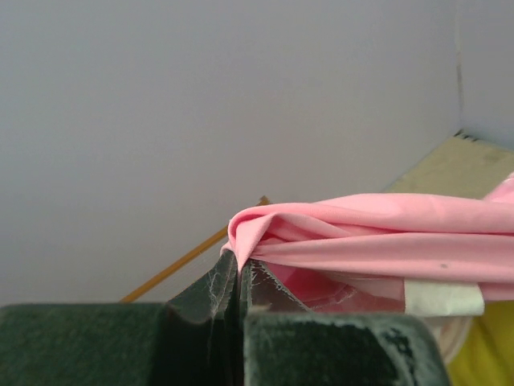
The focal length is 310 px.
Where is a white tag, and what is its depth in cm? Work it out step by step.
Position in the image: (427, 297)
Edges: (405, 298), (483, 298)
Span in pixels = 483 − 405 = 78 px
Actual span ≈ 3.7 cm
Depth = focal length × actual span / span in pixels = 310 × 3.7 / 78 = 14.7 cm
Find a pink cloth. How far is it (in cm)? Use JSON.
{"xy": [368, 241], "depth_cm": 13.7}
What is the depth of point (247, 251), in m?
0.121
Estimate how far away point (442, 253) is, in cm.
14.4
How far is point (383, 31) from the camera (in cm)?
69.4
